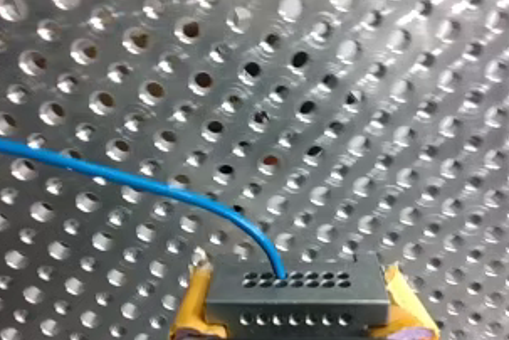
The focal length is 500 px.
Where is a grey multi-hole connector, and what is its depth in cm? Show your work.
Pixel: (330, 302)
Edge pixels: (207, 298), (385, 294)
Size in the image = √((385 - 207)² + (298 - 294)²) = 178 px
Physical size ≈ 4.0 cm
Distance = focal length · physical size / size in the image = 500 · 4.0 / 178 = 11.2 cm
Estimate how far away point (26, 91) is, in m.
0.20
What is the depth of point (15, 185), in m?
0.21
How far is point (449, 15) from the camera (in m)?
0.20
